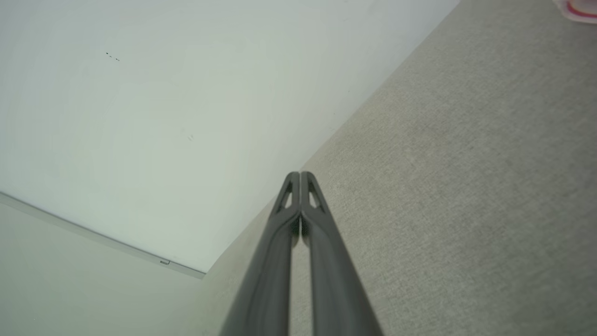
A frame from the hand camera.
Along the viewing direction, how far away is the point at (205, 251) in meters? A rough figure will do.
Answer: 0.94 meters
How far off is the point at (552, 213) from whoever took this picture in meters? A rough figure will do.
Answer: 0.13 meters
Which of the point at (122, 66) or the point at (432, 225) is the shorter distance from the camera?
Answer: the point at (432, 225)
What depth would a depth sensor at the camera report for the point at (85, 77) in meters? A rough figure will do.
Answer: 0.56 meters
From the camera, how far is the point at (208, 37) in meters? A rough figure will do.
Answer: 0.52 meters
